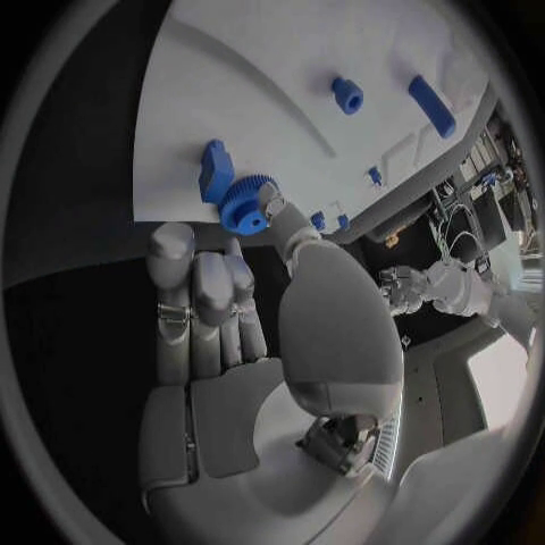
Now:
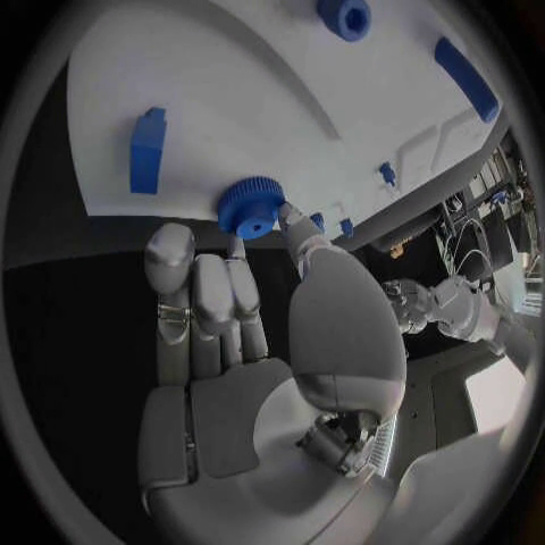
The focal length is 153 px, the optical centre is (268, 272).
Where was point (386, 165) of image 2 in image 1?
[374, 168]
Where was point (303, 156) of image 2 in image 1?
[311, 171]
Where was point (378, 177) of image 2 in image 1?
[368, 179]
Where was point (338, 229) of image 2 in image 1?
[336, 224]
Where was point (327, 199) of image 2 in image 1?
[326, 199]
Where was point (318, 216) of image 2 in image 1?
[319, 214]
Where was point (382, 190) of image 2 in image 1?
[371, 188]
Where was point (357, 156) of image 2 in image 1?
[350, 165]
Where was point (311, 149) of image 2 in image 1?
[316, 165]
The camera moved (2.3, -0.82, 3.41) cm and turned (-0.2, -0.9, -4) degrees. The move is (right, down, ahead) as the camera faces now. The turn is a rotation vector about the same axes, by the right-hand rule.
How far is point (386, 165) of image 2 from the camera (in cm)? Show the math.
Same point in image 1: (374, 168)
Lens distortion: too large to triangulate
Depth by eye ≈ 11.8 cm
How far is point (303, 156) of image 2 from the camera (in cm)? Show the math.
Same point in image 1: (311, 171)
Lens distortion: too large to triangulate
Depth by eye ≈ 9.7 cm
